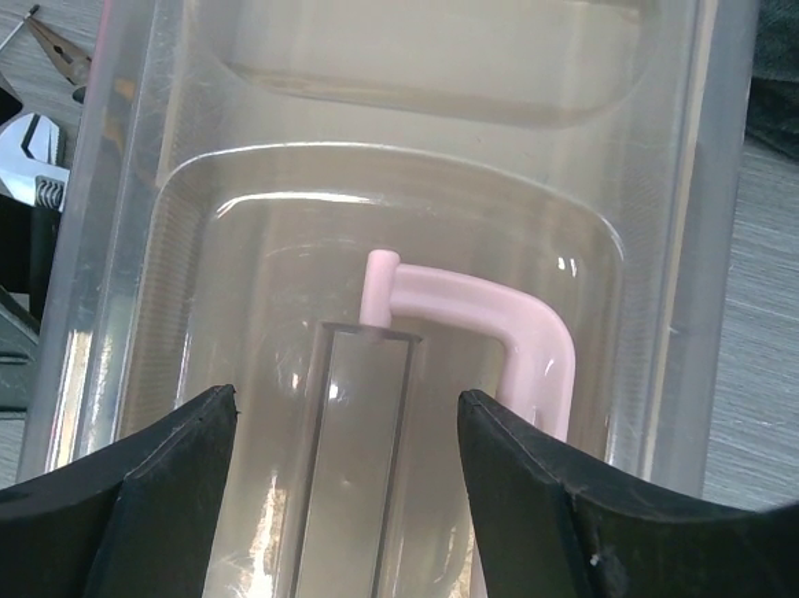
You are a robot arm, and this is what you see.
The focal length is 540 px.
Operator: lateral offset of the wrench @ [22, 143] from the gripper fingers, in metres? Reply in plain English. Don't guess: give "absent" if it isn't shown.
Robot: The left/right displacement of the wrench @ [22, 143] relative to the tool tip is 0.222 metres to the left.
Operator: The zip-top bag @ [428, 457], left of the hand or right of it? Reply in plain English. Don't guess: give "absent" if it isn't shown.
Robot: absent
